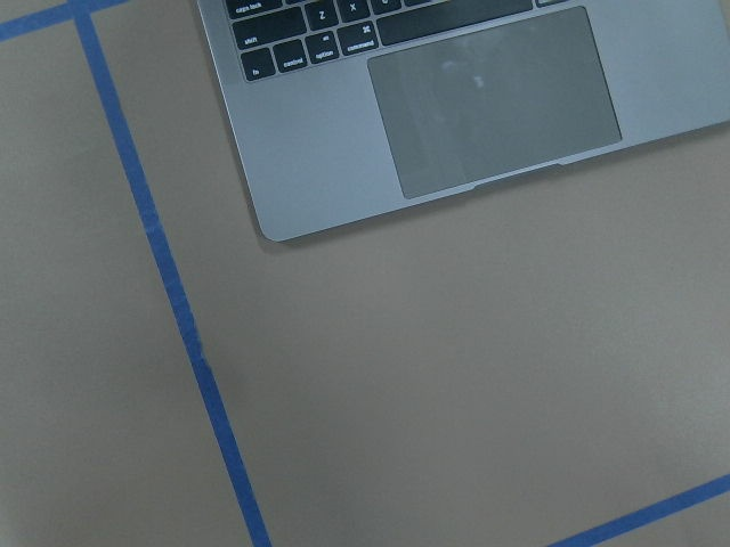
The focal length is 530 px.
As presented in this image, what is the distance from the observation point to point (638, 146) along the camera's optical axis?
1.070 feet

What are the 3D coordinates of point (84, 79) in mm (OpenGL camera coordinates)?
(-162, 114, -306)

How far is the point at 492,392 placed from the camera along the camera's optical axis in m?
0.319

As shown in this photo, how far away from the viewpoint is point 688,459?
326mm

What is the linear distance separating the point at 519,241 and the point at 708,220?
123mm

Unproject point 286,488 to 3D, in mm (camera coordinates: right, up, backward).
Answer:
(-46, -125, -310)

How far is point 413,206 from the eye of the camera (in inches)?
12.48

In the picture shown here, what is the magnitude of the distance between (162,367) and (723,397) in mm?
342

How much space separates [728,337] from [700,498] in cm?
10.1

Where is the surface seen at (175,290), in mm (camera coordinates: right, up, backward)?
(-110, -8, -307)

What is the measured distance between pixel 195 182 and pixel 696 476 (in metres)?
0.353

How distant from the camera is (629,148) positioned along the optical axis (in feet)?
1.068

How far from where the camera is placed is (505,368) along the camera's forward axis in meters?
0.320

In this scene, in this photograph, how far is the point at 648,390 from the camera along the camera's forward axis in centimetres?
32.5

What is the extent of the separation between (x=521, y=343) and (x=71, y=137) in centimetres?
29.1

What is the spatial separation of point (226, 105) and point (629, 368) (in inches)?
11.38

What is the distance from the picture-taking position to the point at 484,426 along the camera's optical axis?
0.318 m

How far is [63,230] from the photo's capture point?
304mm
